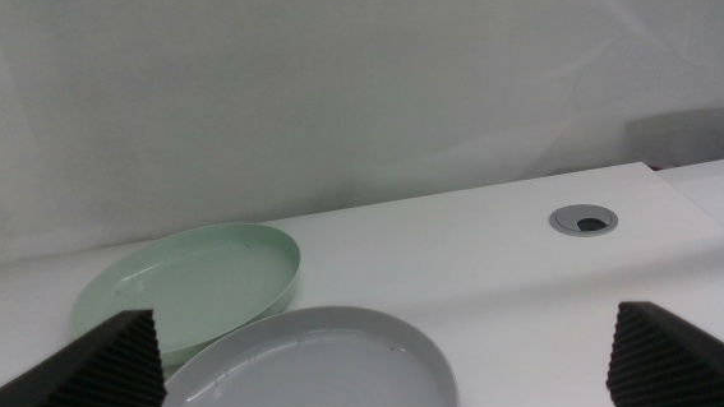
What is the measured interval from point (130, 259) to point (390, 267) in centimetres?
24.7

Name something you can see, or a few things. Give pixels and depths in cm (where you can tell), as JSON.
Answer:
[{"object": "round grey cable grommet", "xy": [585, 220]}, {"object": "green bowl", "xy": [194, 288], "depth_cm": 51.6}]

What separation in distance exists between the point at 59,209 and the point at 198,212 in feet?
0.450

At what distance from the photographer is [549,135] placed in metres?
0.641

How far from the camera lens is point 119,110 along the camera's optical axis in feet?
1.822

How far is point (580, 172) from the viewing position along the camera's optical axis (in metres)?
0.627

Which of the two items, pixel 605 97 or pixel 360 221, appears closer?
pixel 360 221

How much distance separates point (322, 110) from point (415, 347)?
0.290 meters

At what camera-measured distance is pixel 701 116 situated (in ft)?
2.174

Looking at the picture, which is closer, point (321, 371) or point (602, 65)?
point (321, 371)

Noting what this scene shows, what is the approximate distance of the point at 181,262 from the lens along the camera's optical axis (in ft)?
1.837

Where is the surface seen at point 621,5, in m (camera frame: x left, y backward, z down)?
(-0.267, -0.592, -0.204)

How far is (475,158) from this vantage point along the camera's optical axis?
0.638 metres

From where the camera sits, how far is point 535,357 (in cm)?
37.4

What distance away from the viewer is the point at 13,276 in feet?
1.887

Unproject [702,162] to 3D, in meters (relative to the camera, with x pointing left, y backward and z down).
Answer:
(-0.406, -0.688, -0.049)

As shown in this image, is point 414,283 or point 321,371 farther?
point 414,283

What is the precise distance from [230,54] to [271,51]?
38 mm
